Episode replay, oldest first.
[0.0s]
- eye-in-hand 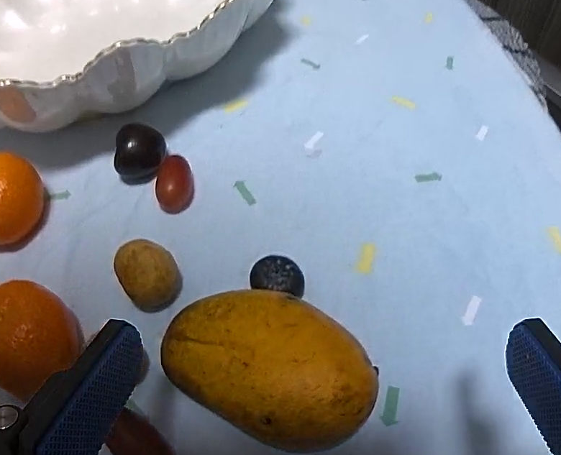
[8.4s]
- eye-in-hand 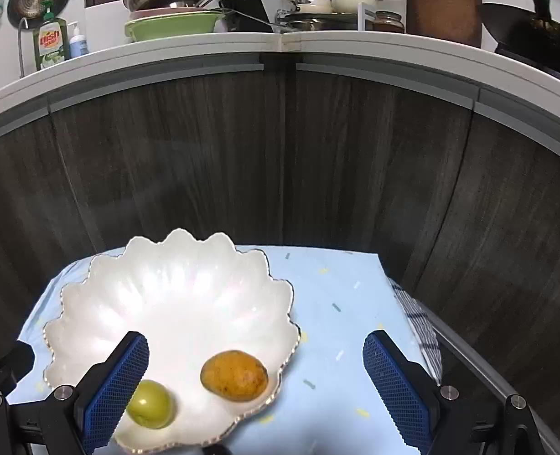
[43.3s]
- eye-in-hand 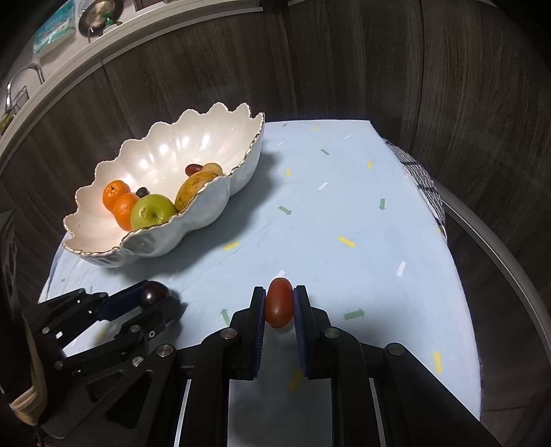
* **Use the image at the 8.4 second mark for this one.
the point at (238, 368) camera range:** 22.1 cm
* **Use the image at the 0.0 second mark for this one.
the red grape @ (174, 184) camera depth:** 19.9 cm
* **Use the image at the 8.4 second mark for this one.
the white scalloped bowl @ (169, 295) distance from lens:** 34.2 cm
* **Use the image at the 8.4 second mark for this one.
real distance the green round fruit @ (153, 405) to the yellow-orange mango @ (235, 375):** 8.0 cm
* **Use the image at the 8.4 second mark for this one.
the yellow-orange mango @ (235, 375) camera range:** 21.6 cm
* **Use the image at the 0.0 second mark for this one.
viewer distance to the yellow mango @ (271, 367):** 12.6 cm
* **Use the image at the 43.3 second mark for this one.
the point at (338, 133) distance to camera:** 27.7 cm
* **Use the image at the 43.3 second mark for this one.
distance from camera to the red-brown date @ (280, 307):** 10.6 cm
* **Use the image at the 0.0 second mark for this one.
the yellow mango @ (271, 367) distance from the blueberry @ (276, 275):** 5.0 cm
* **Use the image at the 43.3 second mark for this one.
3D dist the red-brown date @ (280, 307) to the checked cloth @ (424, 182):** 21.3 cm
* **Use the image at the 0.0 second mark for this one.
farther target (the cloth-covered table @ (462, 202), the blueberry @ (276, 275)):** the cloth-covered table
